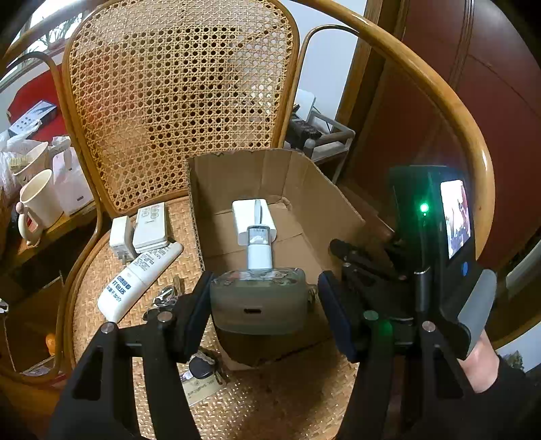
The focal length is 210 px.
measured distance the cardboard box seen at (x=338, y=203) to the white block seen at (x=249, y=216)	0.12 metres.
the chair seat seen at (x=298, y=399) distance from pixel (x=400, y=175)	0.22 metres.
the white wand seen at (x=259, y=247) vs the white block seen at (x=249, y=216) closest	The white wand.
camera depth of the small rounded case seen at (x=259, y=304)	0.10 metres.
